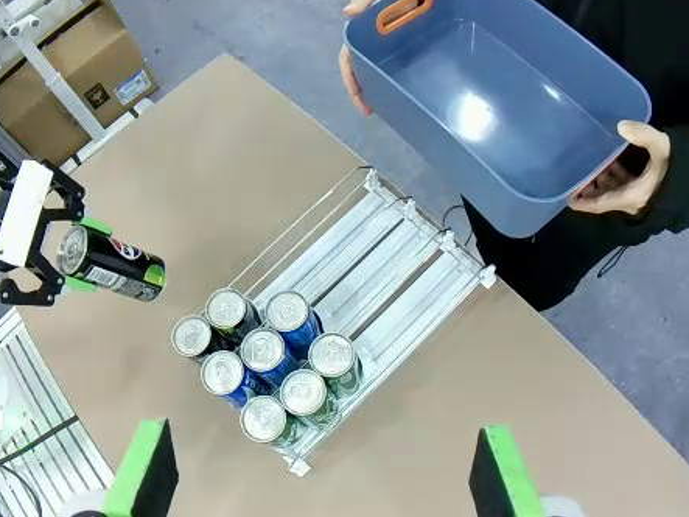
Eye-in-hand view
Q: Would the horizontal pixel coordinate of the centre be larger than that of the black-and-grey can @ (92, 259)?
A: yes
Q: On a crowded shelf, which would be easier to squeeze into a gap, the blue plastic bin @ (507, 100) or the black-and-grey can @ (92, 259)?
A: the black-and-grey can
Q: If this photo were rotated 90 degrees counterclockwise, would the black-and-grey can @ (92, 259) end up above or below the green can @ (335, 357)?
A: below
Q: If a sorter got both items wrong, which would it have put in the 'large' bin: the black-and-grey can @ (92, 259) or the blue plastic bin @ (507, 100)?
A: the black-and-grey can
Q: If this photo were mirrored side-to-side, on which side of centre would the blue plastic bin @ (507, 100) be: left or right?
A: left
